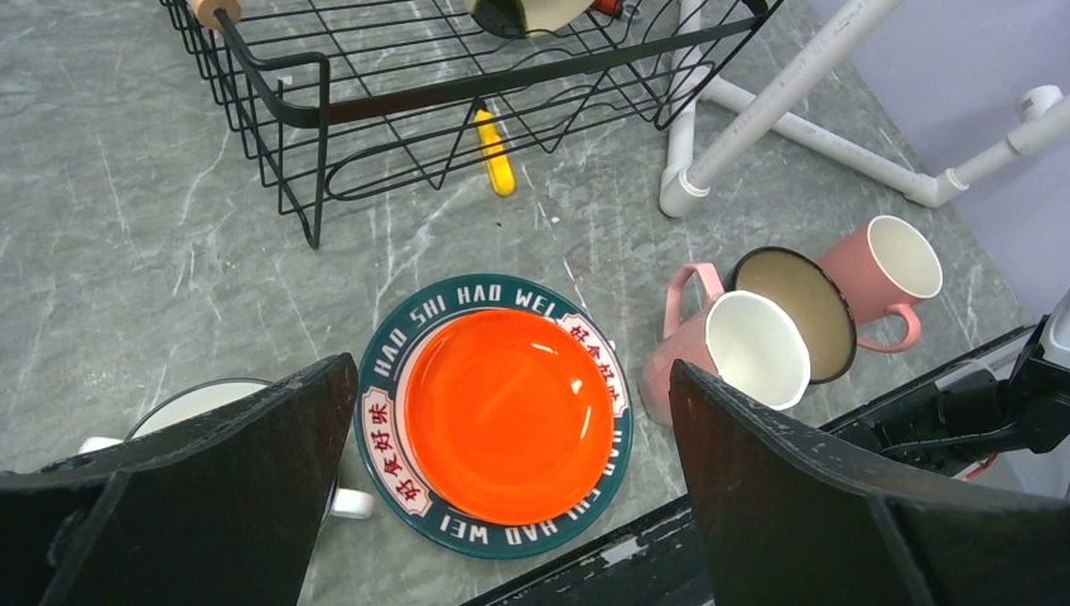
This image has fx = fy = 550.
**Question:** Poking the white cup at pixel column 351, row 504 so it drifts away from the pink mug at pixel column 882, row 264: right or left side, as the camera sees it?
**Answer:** right

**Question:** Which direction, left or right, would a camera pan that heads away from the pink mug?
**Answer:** left

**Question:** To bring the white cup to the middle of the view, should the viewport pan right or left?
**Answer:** left

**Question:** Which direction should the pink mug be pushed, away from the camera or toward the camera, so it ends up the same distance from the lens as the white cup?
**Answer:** toward the camera

